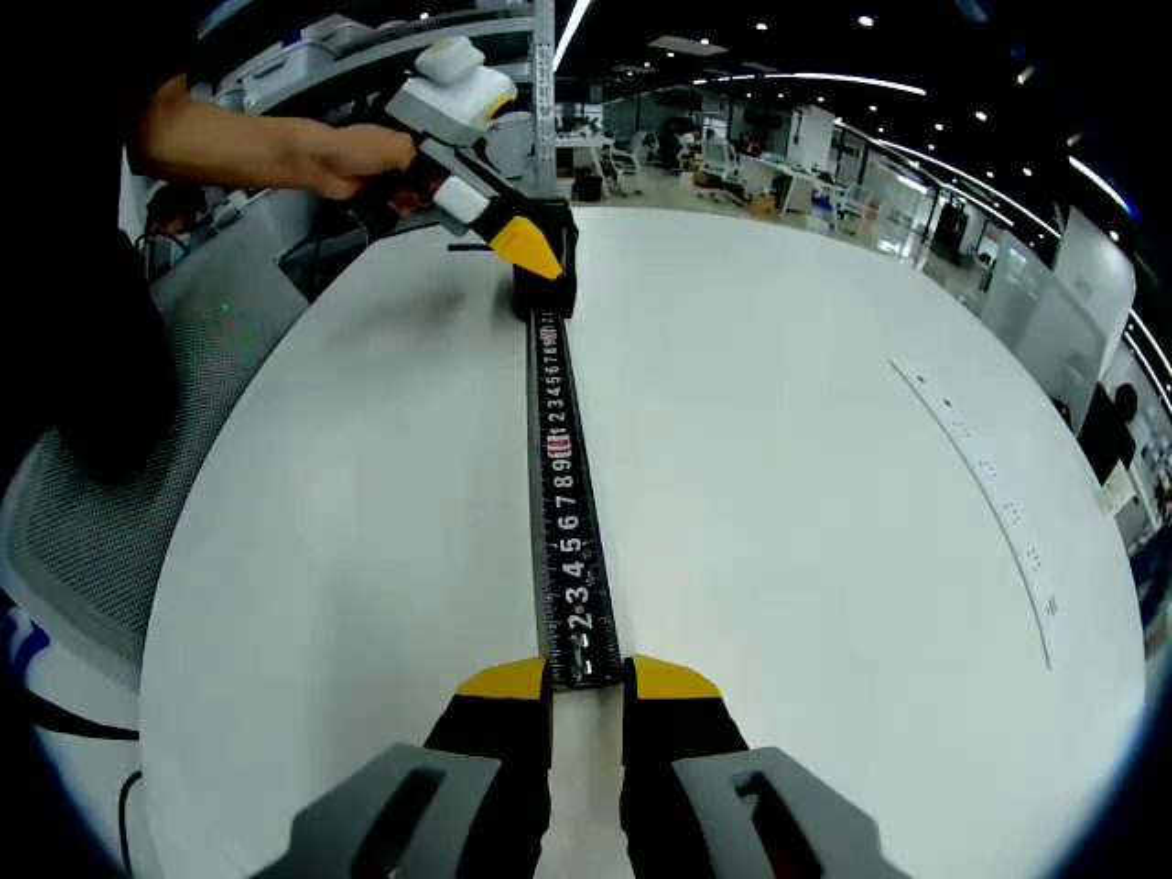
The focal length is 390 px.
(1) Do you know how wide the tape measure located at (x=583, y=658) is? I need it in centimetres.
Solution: 2.5cm.
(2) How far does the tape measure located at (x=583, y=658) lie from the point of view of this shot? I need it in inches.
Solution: 4.3in.
